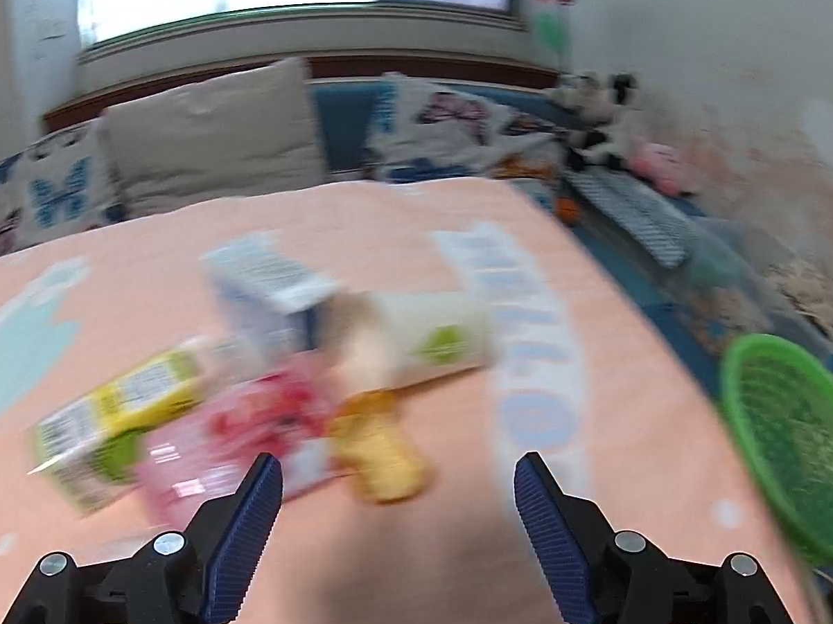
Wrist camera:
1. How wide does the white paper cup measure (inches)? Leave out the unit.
2.1
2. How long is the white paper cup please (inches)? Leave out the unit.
4.2
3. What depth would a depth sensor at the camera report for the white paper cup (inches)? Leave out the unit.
9.3
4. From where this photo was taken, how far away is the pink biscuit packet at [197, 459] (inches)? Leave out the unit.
7.8
